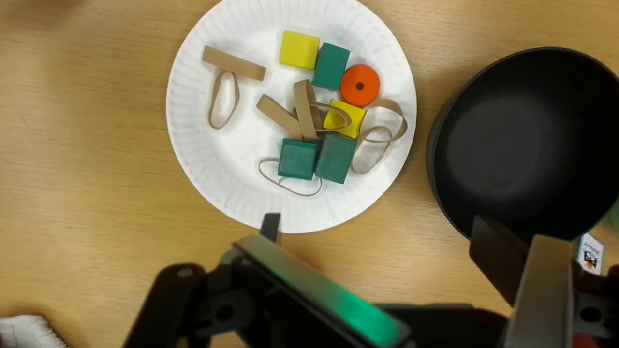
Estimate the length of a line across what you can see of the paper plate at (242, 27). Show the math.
Real size ≈ 22.9 cm
Edges: (167, 116), (416, 116)
Size in pixels = 416 - 167 = 249 px
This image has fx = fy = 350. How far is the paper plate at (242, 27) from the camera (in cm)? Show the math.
Distance = focal length · real size / size in pixels = 350 · 22.9 / 249 = 32.2 cm
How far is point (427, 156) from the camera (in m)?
0.318
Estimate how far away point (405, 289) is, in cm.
38.2
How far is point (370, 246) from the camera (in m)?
0.371
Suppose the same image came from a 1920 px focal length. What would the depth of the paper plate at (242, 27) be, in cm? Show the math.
Distance = focal length · real size / size in pixels = 1920 · 22.9 / 249 = 176.6 cm
